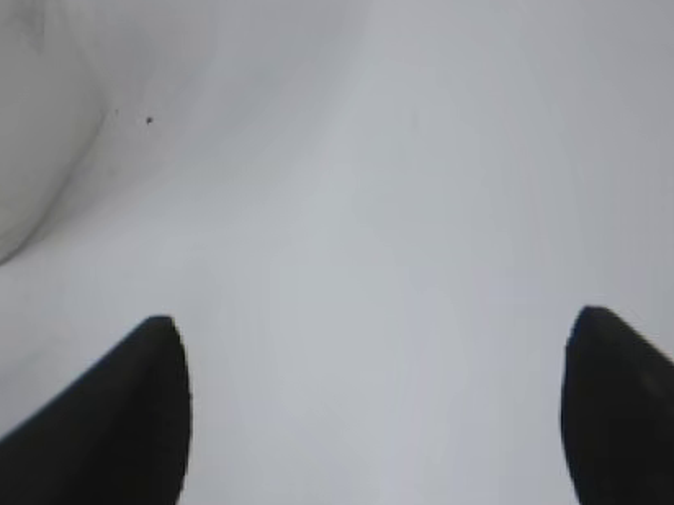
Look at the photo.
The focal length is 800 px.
<question>Quick one: depth of the surface at (665, 337) (inches)? Reply in plain English.</question>
<answer>Depth: 13.7 inches.</answer>
<question>Quick one: depth of the surface at (269, 442) (inches)? Reply in plain English.</question>
<answer>Depth: 13.1 inches.</answer>
<question>Quick one: depth of the surface at (265, 417) (inches)? Reply in plain English.</question>
<answer>Depth: 13.3 inches.</answer>
<question>Quick one: depth of the surface at (627, 281) (inches)? Reply in plain English.</question>
<answer>Depth: 14.3 inches.</answer>
